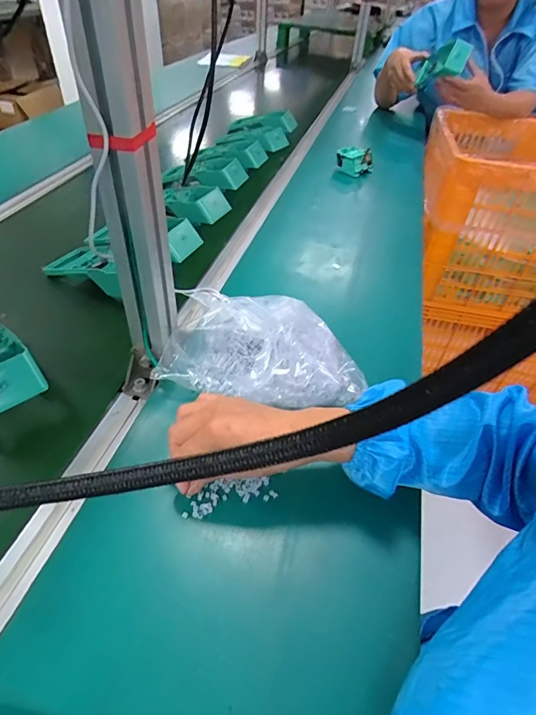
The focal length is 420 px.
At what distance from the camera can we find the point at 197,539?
0.366 meters

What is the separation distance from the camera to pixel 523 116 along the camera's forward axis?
4.062 feet

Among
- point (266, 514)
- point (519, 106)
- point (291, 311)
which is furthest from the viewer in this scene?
point (519, 106)

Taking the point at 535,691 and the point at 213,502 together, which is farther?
the point at 213,502

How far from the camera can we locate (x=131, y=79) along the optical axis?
309 millimetres

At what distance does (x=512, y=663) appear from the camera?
19.0cm

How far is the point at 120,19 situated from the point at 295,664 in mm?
468

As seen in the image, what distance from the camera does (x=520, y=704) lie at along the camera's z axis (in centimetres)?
18.4

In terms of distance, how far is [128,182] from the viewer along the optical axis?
352mm

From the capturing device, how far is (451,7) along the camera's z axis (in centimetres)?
129.9

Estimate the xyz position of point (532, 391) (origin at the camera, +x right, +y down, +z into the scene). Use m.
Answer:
(0.853, 0.109, 1.367)

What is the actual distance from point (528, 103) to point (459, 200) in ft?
1.784

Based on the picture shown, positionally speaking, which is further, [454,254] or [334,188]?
[454,254]

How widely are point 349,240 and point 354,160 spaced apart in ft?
1.093

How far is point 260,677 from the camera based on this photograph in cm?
30.7

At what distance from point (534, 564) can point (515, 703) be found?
6.7 cm

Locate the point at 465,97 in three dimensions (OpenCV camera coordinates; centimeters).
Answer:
(52.9, -69.6, 113.4)

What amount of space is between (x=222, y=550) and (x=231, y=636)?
0.062m

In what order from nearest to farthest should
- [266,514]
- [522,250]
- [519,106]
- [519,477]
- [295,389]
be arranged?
[519,477], [266,514], [295,389], [522,250], [519,106]

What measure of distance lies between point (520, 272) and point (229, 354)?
959 millimetres

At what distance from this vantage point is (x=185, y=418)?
15.41 inches

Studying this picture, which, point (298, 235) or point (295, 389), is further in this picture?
point (298, 235)

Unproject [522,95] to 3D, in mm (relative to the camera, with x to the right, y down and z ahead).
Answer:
(737, -758, 1229)
